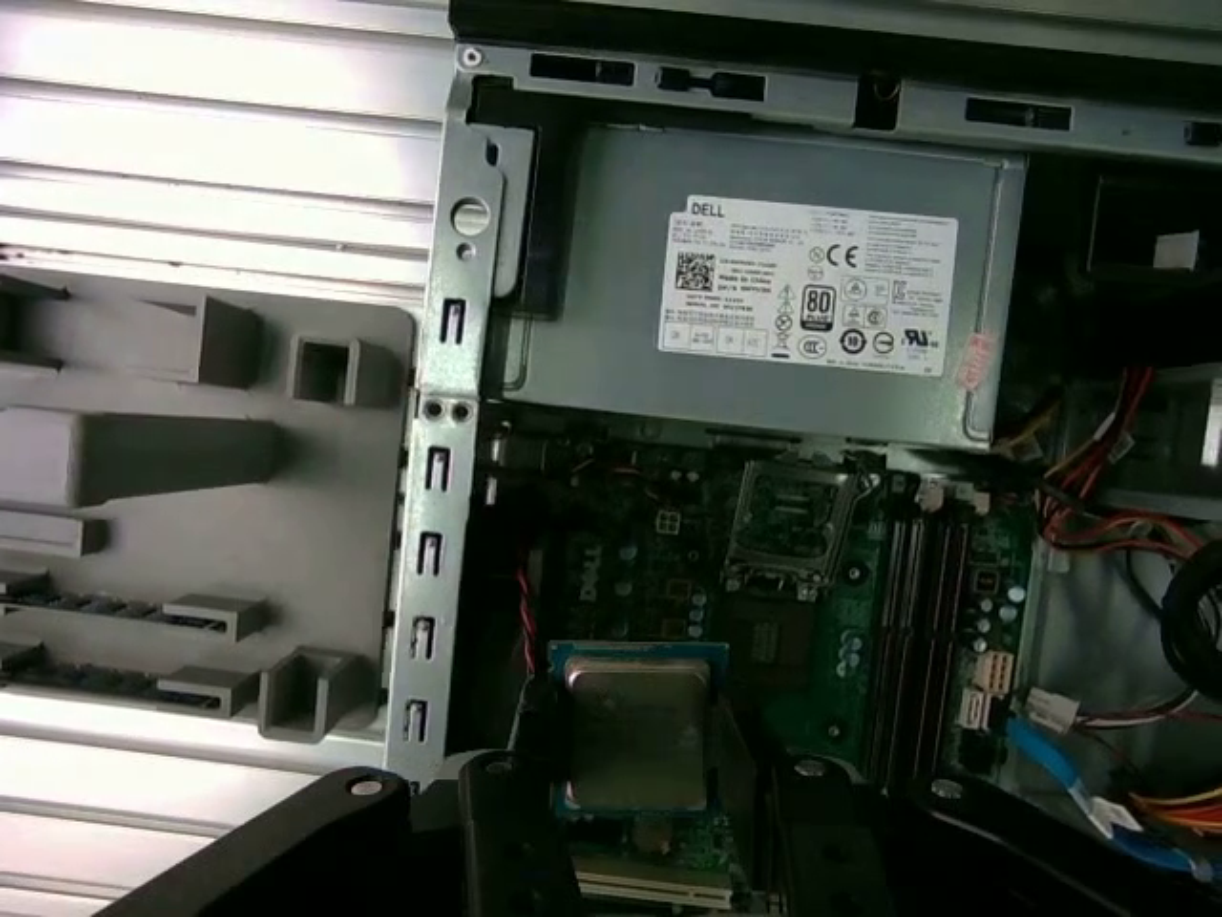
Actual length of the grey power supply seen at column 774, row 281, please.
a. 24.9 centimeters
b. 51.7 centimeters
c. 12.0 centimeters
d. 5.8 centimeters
c
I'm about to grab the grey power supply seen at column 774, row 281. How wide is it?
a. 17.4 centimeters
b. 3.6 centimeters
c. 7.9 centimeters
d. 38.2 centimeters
c
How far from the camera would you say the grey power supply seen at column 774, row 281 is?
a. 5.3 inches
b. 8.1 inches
b
